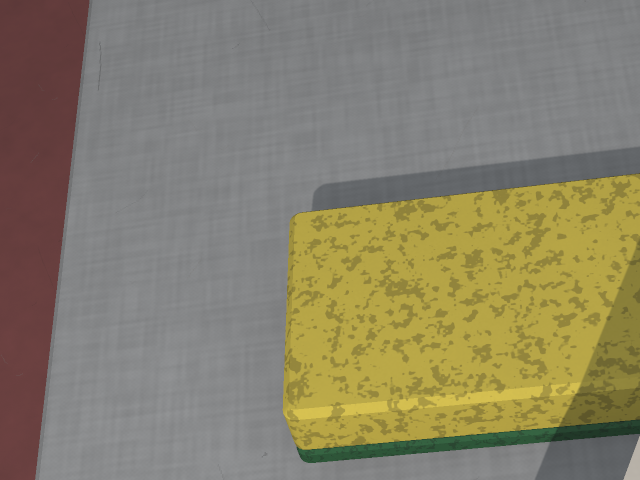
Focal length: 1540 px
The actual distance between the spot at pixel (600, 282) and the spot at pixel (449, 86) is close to 11.6cm.
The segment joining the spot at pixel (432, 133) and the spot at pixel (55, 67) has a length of 128.8cm.
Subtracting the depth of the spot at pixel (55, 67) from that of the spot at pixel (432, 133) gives -123.4cm.
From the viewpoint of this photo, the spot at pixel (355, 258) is 43.5cm away.
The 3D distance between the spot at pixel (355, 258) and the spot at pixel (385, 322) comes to 2.5cm.
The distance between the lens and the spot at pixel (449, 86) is 50.6cm.
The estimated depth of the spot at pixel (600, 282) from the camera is 41.3cm.
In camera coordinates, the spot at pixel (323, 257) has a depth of 43.7cm.
